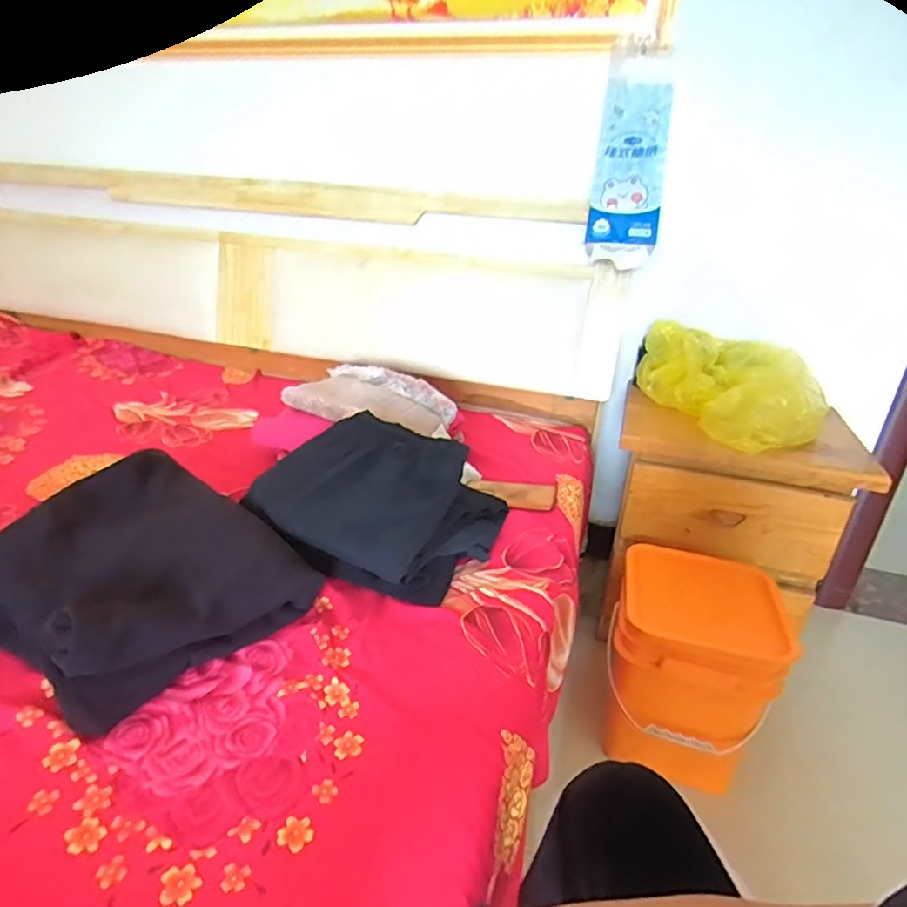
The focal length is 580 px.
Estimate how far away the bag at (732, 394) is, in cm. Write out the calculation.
Opposite edges: (635, 368), (826, 417)
True size ≈ 37.0 cm
Size in pixels = √((826 − 635)² + (417 − 368)²) = 197 px
Depth = focal length × true size ÷ size in pixels = 580 × 37.0 ÷ 197 = 108.9 cm
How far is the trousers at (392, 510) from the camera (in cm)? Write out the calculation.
Opposite edges: (280, 459), (441, 603)
True size ≈ 32.0 cm
Size in pixels = √((441 − 280)² + (603 − 459)²) = 216 px
Depth = focal length × true size ÷ size in pixels = 580 × 32.0 ÷ 216 = 85.9 cm
